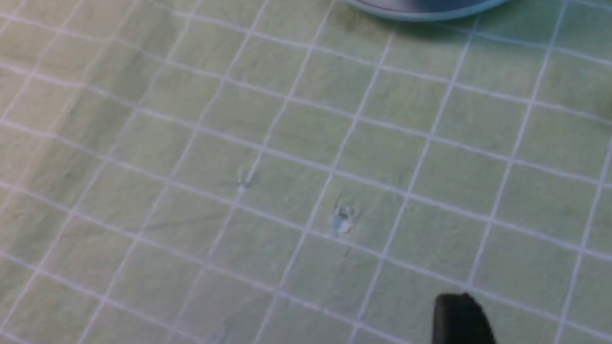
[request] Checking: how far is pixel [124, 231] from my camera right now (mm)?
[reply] 369 mm
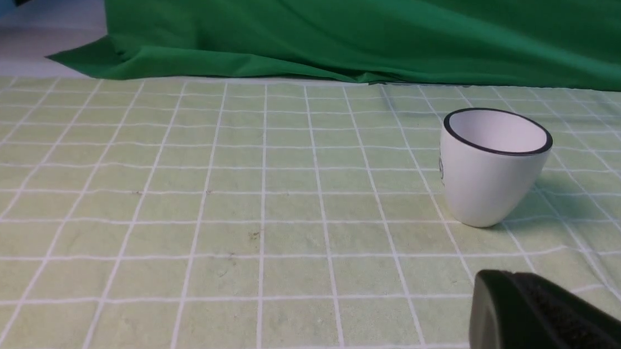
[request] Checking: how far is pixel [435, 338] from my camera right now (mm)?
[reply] 296 mm
